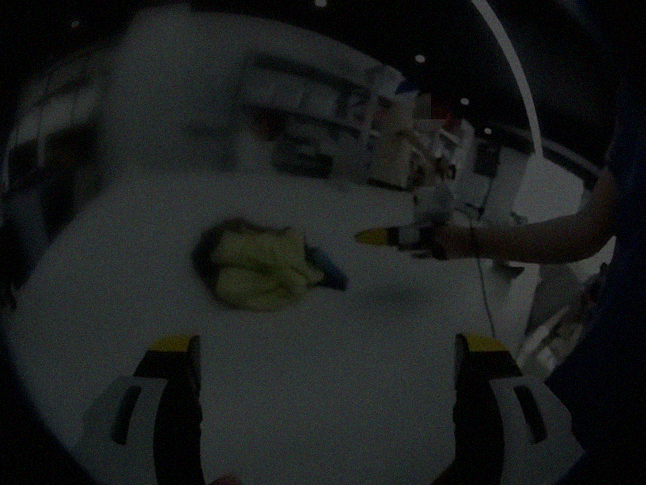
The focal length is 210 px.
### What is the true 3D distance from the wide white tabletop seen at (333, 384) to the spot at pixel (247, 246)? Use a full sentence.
The straight-line distance between the wide white tabletop seen at (333, 384) and the spot at pixel (247, 246) is 236 mm.

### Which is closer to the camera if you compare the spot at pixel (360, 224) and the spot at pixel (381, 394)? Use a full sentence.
Of the spot at pixel (360, 224) and the spot at pixel (381, 394), the lower depth value goes to the spot at pixel (381, 394).

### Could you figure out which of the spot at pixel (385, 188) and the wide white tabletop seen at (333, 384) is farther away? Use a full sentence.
Of the spot at pixel (385, 188) and the wide white tabletop seen at (333, 384), the one with the larger depth is the spot at pixel (385, 188).

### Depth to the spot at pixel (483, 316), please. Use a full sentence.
The spot at pixel (483, 316) appears at a camera distance of 374 mm.

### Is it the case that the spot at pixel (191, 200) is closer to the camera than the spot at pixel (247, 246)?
no

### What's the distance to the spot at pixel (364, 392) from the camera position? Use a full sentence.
The spot at pixel (364, 392) sits 203 mm from the camera.

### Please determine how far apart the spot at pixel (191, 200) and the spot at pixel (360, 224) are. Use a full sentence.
The distance of the spot at pixel (191, 200) from the spot at pixel (360, 224) is about 557 mm.

